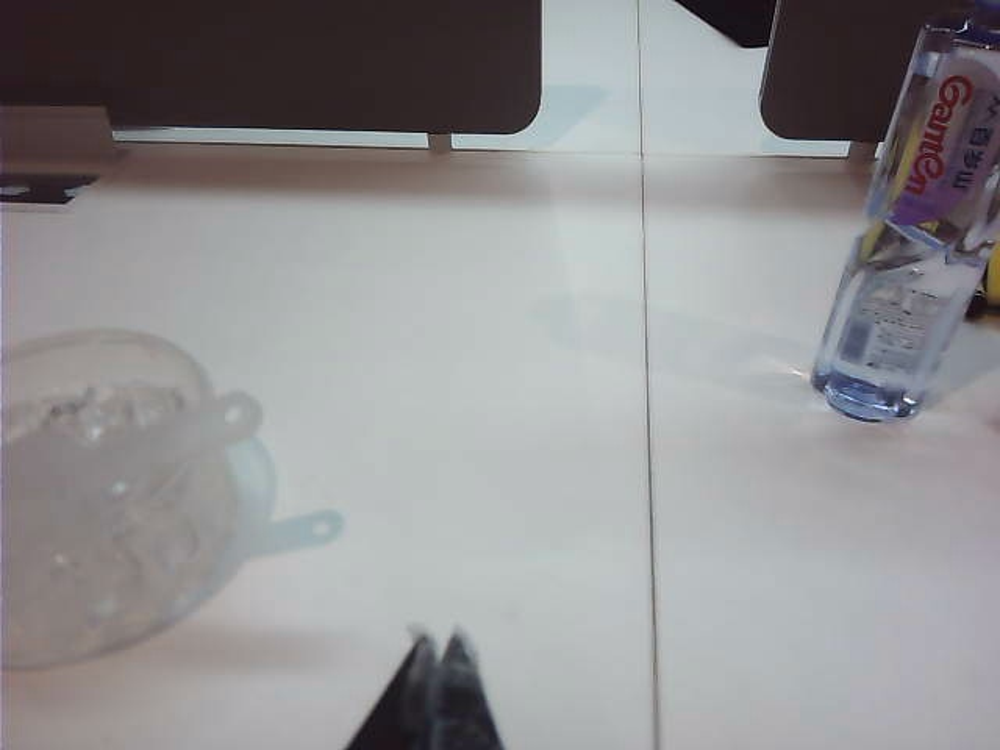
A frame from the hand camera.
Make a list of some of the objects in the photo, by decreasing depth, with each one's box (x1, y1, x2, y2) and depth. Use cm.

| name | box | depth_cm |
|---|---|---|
| black desk partition | [0, 0, 541, 133] | 64.8 |
| black desk partition | [761, 0, 969, 142] | 60.7 |
| clear plastic water bottle | [812, 0, 1000, 422] | 36.1 |
| clear plastic bowl | [2, 330, 239, 667] | 29.6 |

